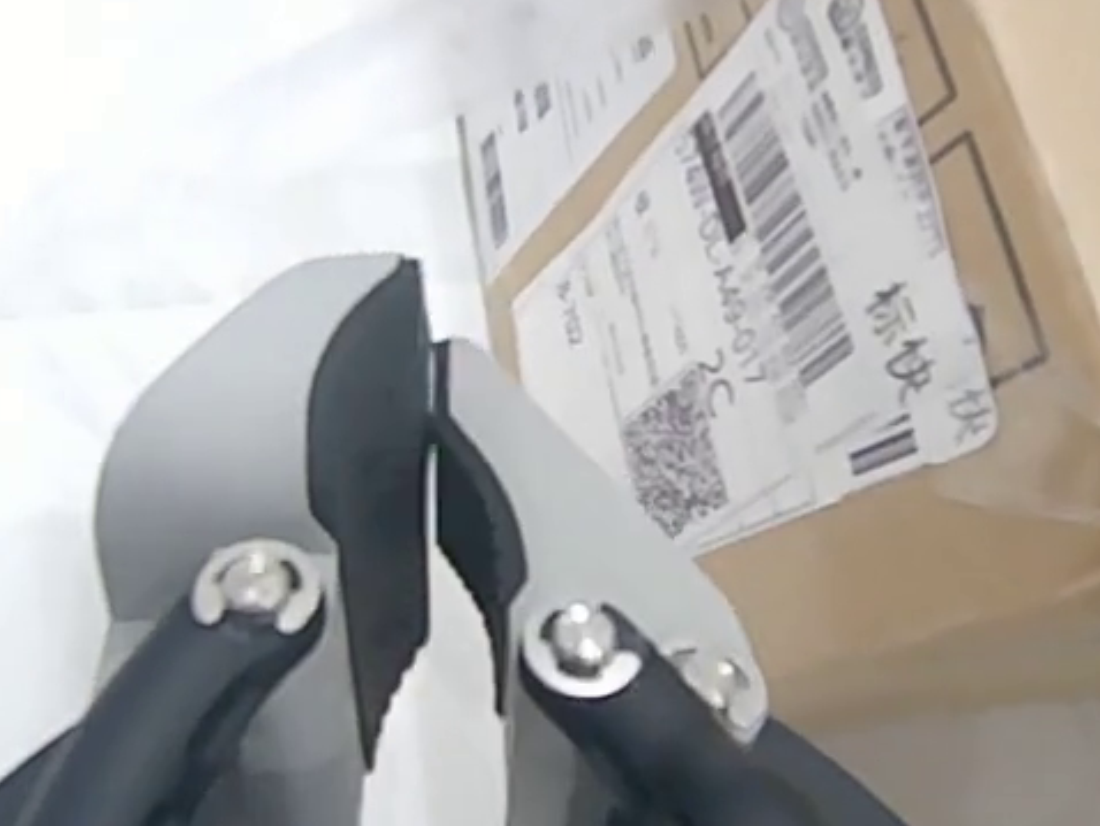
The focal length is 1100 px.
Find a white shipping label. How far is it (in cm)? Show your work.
Position in the image: (758, 339)
Edge pixels: (677, 115), (799, 513)
Size in the image = √((799 - 677)² + (513 - 115)²) = 416 px
Real size ≈ 7.6 cm
Depth = focal length · real size / size in the image = 1100 · 7.6 / 416 = 20.1 cm
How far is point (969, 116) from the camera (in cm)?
14.6
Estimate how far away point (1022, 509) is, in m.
0.14
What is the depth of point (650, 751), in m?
0.08
